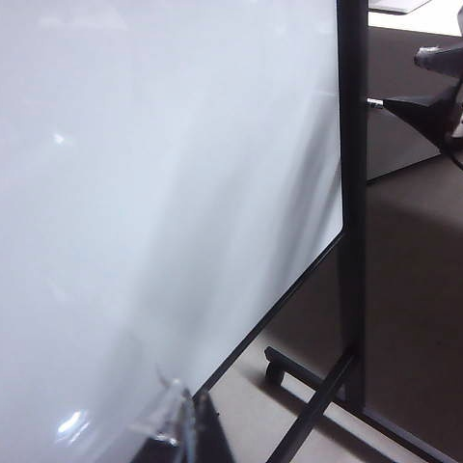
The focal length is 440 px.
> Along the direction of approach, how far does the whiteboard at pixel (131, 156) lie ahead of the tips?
23.7 cm
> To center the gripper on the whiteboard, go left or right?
Left
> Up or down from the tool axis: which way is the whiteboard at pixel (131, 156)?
Down
